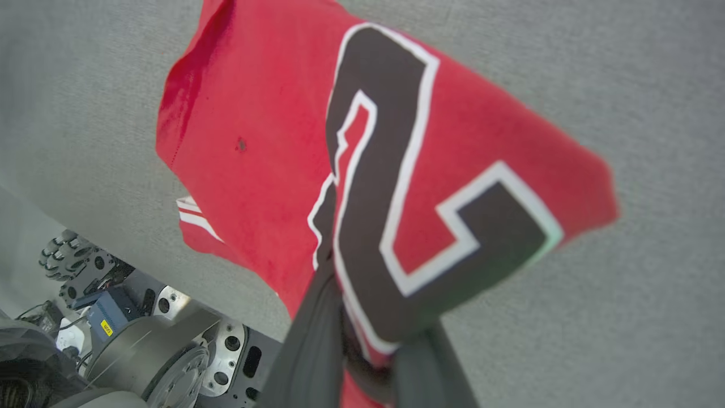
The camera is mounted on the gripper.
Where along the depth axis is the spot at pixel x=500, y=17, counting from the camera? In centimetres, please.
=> approximately 15.4 centimetres
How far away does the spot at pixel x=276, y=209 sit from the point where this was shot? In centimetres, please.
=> approximately 16.6 centimetres
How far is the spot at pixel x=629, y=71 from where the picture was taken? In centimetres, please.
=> approximately 14.7 centimetres
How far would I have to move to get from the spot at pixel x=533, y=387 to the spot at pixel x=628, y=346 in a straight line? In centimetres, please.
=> approximately 6.4 centimetres
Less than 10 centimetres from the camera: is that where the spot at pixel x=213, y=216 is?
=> no
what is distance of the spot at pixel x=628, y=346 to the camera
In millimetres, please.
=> approximately 166 millimetres
